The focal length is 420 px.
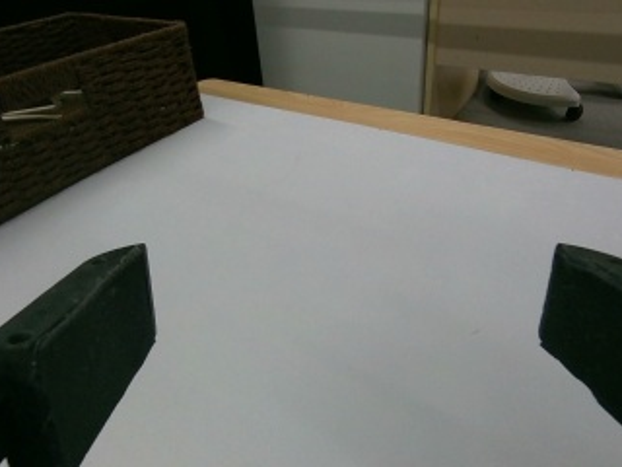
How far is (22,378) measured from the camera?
58 mm

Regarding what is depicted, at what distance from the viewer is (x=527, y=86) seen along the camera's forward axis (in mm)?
1699

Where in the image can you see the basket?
[43, 59]

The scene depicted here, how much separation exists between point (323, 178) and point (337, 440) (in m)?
0.257

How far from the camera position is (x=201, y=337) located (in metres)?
0.281

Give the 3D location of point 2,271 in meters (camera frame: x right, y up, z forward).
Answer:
(-0.263, -0.032, 0.356)

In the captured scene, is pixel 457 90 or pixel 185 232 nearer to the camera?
pixel 185 232

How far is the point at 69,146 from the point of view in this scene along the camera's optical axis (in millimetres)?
437

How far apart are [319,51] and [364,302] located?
1.526m

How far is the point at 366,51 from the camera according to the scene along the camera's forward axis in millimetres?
1521

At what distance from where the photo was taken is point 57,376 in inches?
2.44

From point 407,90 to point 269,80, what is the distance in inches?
24.26

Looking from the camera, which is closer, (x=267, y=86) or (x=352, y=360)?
(x=352, y=360)

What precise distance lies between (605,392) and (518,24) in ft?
4.757

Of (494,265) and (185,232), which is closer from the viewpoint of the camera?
(494,265)

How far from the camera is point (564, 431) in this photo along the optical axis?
8.29 inches

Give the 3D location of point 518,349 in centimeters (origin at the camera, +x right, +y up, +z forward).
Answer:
(12.2, -6.8, 24.9)

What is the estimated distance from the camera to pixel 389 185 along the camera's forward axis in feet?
1.294
